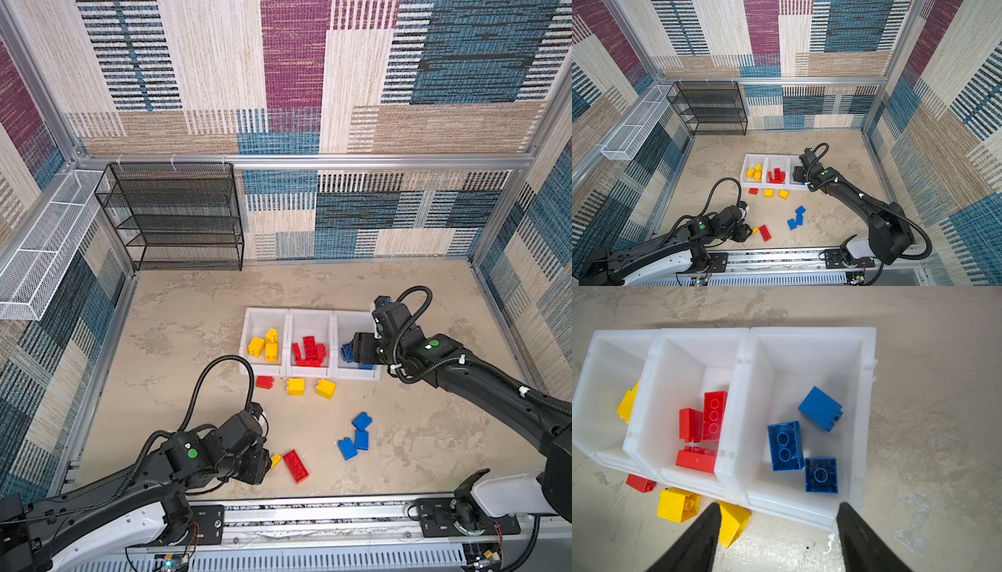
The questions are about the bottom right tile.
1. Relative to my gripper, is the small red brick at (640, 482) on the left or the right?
Left
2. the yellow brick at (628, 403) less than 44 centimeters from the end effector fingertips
Yes
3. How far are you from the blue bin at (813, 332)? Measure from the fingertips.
14.6 centimeters
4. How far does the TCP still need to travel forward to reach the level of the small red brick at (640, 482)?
12.8 centimeters
